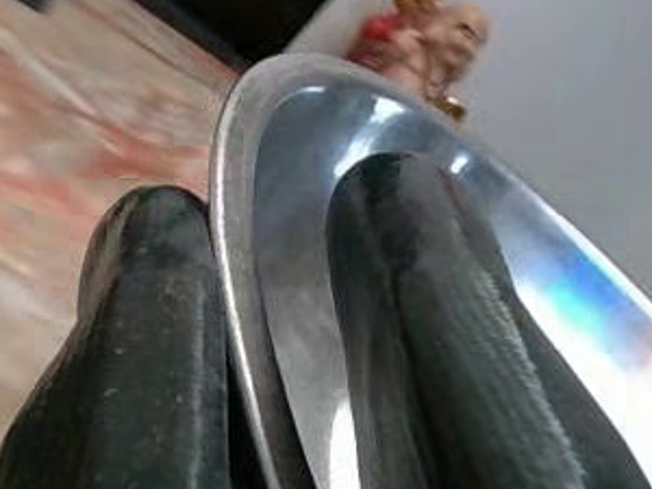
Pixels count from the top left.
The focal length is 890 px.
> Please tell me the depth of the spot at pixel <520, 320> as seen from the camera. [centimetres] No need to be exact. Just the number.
7
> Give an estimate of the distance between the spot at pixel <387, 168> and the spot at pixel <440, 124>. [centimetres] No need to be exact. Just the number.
10
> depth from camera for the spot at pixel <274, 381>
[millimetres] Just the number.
76
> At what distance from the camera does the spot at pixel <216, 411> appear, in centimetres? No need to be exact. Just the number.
6
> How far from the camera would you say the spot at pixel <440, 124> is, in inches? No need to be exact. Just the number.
8
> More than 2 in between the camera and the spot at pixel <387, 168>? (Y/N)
Y
